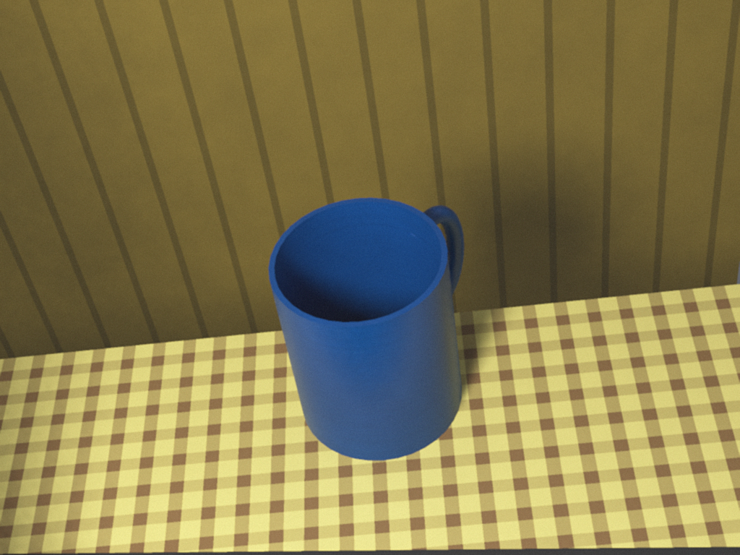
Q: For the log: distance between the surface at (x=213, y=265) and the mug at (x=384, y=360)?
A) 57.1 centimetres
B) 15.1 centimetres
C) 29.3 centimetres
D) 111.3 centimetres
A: A
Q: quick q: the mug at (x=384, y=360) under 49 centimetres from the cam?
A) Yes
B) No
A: B
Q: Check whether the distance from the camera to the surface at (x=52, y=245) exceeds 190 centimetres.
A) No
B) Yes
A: A
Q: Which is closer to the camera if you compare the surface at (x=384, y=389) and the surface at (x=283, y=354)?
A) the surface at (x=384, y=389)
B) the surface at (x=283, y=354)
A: A
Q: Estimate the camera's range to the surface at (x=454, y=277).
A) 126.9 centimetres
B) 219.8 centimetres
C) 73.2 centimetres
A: C
